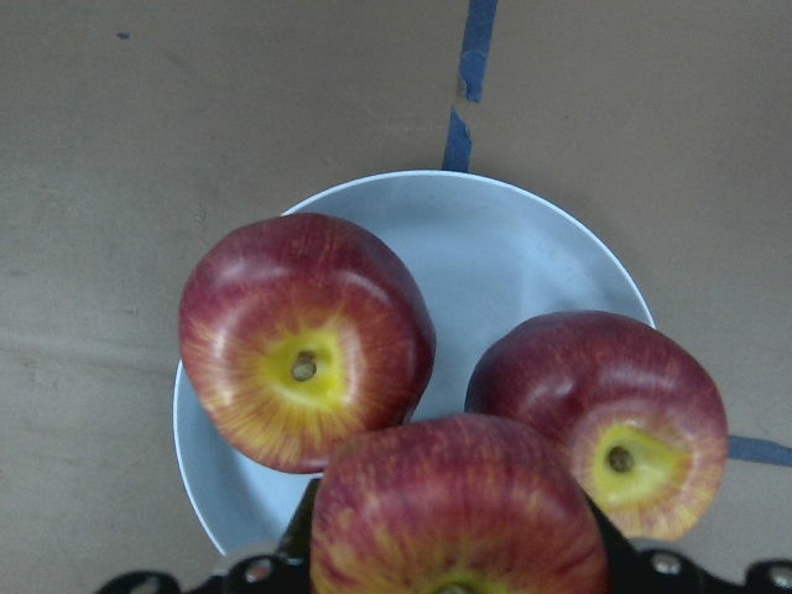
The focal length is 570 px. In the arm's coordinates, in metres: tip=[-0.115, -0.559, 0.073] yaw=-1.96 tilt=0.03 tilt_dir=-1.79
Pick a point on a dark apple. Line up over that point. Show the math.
Dark apple: pixel (463, 504)
Going straight down, the gripper lands at: (423, 426)
Gap right in the image ≈ 0.000 m
Gap up in the image ≈ 0.025 m, ignoring height (the point only appears below the landing spot because of the viewpoint)
Image right, in the arm's axes = (cos(yaw), sin(yaw)) = (cos(-1.96), sin(-1.96)) = (-0.379, -0.925)
Image up, in the arm's axes = (-sin(yaw), cos(yaw)) = (0.925, -0.379)
Move = gap right × image right + gap up × image up = 0.000 × (-0.379, -0.925) + 0.025 × (0.925, -0.379) = (0.023, -0.009) m
Goal = tip + move = (-0.115, -0.559) + (0.023, -0.009) = (-0.092, -0.568) m
Length of the move = √(0.023² + (-0.009)²) = 0.025 m
Lined up before the move (within 0.02 m)? 0.025 ≥ 0.02, so no
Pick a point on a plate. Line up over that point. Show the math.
Plate: pixel (496, 256)
Going straight down, the gripper lands at: (423, 426)
Gap right in the image ≈ 0.028 m
Gap up in the image ≈ 0.069 m
Image right, in the arm's axes = (cos(yaw), sin(yaw)) = (cos(-1.96), sin(-1.96)) = (-0.379, -0.925)
Image up, in the arm's axes = (-sin(yaw), cos(yaw)) = (0.925, -0.379)
Move = gap right × image right + gap up × image up = 0.028 × (-0.379, -0.925) + 0.069 × (0.925, -0.379) = (0.053, -0.052) m
Goal = tip + move = (-0.115, -0.559) + (0.053, -0.052) = (-0.062, -0.611) m
Length of the move = √(0.053² + (-0.052)²) = 0.074 m
Lined up before the move (within 0.02 m)? 0.074 ≥ 0.02, so no
